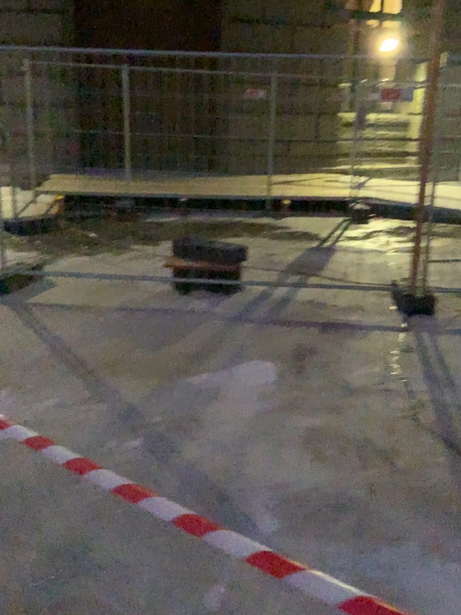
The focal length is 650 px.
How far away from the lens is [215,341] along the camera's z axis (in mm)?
4442

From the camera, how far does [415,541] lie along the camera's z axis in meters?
2.41

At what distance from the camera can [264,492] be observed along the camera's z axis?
8.88 ft

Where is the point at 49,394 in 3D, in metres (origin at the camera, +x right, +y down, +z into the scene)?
(-0.96, 0.46, 3.55)

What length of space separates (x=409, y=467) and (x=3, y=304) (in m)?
3.30

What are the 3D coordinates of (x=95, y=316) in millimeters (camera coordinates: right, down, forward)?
(-982, 69, 4819)

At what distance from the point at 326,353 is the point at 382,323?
0.78 metres

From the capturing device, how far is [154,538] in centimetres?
245

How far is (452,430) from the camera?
3.25 m

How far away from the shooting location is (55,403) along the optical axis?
3.44 m

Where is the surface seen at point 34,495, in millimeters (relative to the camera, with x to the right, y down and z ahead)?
(-776, 743, 2661)

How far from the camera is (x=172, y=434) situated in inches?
125

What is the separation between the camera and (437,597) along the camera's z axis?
2126 millimetres

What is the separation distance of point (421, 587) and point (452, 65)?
3.86m

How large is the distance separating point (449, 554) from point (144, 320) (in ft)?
9.65

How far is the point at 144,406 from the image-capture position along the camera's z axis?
136 inches

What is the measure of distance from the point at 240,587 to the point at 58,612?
573mm

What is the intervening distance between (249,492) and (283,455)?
1.15 ft
